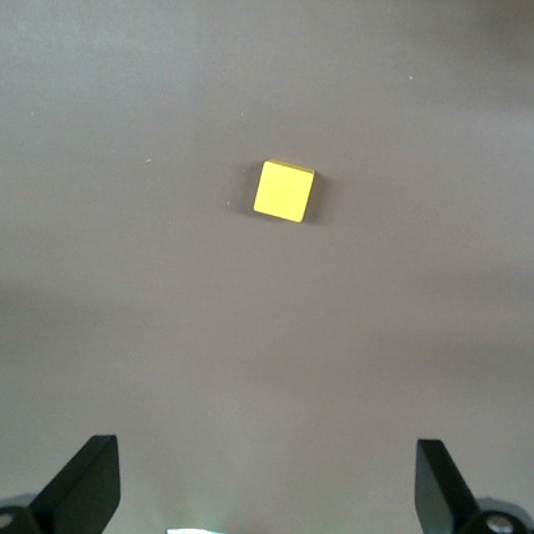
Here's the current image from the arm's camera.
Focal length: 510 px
How far in the gripper's pointing direction does the block at column 284, row 191 lie beyond the fingertips? In mm, please. Answer in JSON.
Answer:
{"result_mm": 344}
